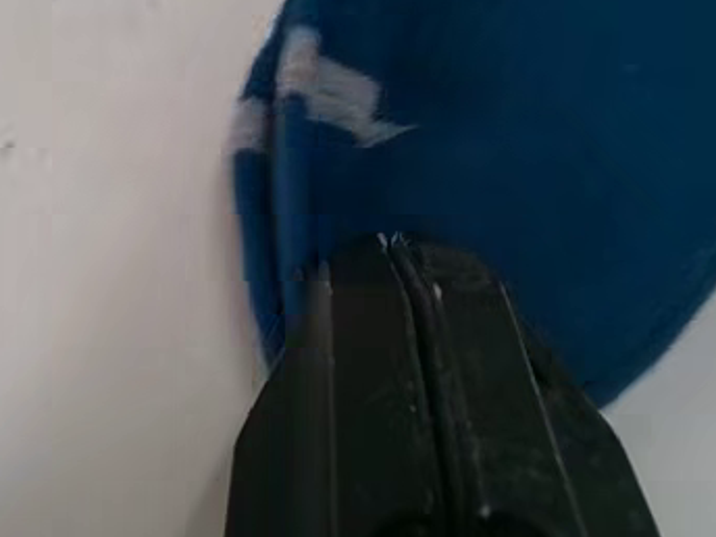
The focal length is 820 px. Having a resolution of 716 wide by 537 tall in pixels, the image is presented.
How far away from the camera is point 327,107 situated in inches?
4.24

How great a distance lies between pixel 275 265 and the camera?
101mm

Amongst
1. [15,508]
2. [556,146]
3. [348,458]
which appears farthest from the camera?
[556,146]

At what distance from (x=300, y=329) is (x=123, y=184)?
0.04 meters

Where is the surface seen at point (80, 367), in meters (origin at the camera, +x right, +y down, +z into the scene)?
(-0.032, 0.011, 0.096)

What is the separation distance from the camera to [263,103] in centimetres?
10.9

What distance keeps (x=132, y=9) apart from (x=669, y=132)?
8.2 cm

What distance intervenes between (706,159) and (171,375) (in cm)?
7.7

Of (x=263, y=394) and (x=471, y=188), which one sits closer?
(x=263, y=394)

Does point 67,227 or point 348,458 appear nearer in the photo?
point 348,458

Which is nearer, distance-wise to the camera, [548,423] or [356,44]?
[548,423]

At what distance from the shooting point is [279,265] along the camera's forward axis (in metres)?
0.10

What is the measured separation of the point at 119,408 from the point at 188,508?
14mm

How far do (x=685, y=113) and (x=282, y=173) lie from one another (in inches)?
2.33

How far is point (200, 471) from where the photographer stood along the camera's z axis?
9.2 cm

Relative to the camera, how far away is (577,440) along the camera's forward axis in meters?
0.07

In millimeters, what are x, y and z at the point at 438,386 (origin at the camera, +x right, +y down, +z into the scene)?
(6, 9, 66)

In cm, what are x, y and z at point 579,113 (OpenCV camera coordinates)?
(3.0, -2.1, 11.3)

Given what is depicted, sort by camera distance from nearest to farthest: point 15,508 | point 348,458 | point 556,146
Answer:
point 348,458 → point 15,508 → point 556,146

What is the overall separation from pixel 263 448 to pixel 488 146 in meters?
0.06

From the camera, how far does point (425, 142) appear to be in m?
0.11

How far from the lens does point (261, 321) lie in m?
0.10

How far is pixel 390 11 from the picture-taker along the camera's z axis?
0.379 ft
